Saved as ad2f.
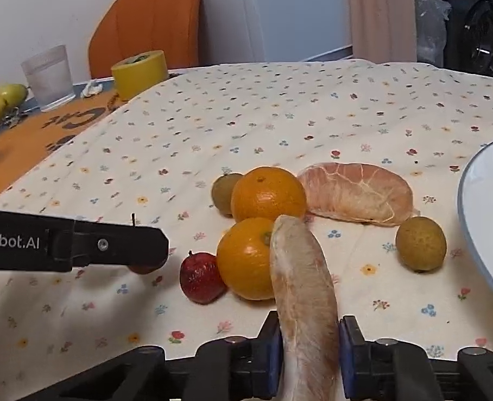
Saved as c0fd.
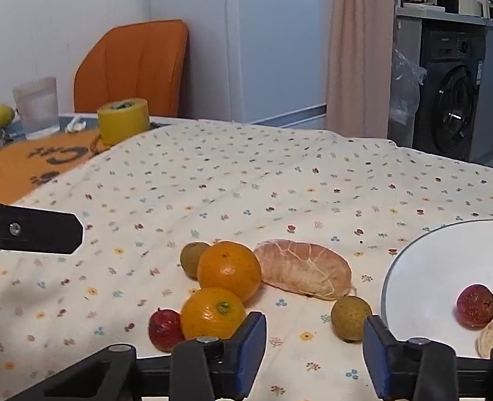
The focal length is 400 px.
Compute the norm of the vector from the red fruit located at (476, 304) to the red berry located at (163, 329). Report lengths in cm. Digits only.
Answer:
18.6
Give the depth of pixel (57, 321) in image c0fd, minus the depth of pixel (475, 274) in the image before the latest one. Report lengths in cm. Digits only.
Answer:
8.2
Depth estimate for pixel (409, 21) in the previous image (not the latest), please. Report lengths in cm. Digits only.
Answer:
111.8
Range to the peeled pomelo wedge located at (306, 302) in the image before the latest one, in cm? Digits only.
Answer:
11.9
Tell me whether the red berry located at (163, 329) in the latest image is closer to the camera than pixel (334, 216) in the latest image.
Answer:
Yes.
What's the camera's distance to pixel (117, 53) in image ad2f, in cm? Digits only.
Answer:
121.5
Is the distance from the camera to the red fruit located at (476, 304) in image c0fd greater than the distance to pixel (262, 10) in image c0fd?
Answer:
No.
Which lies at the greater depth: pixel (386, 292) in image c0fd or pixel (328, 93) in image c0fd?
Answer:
pixel (328, 93) in image c0fd
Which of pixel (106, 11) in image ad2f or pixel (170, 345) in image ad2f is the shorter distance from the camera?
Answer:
pixel (170, 345) in image ad2f
